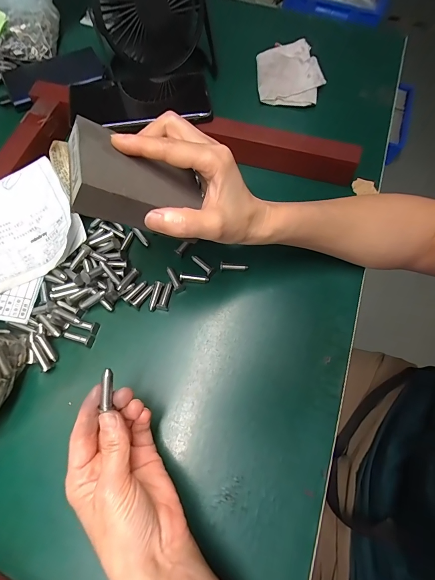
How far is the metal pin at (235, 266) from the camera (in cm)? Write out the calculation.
Endpoints: (219, 265), (247, 269)
Physical span ≈ 3.0 cm
Span in the image = √((247 - 219)² + (269 - 265)²) = 28 px
Focal length ≈ 300 px
Distance from the camera = focal length × physical span / span in the image = 300 × 3.0 / 28 = 32.1 cm
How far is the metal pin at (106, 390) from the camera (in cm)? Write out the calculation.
Endpoints: (107, 368), (106, 412)
Physical span ≈ 3.1 cm
Span in the image = √((107 - 106)² + (412 - 368)²) = 44 px
Distance from the camera = focal length × physical span / span in the image = 300 × 3.1 / 44 = 21.1 cm
